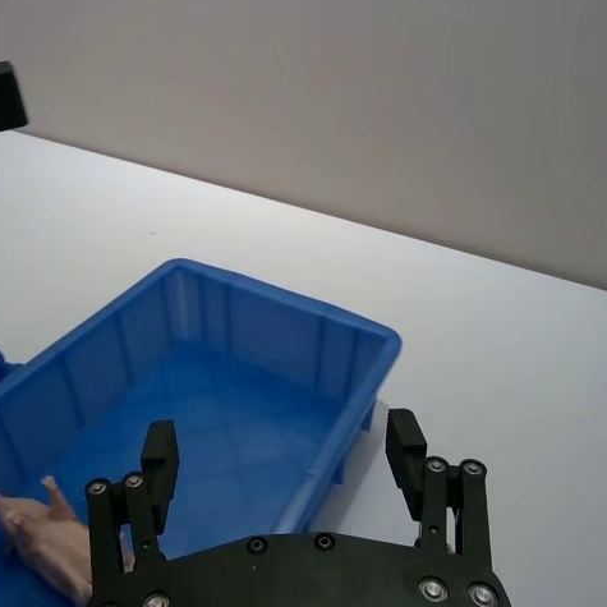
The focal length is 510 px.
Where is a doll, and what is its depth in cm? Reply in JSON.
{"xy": [54, 537], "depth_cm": 24.3}
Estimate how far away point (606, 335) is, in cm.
41.0
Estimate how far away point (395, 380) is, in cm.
37.8
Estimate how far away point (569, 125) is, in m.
0.417
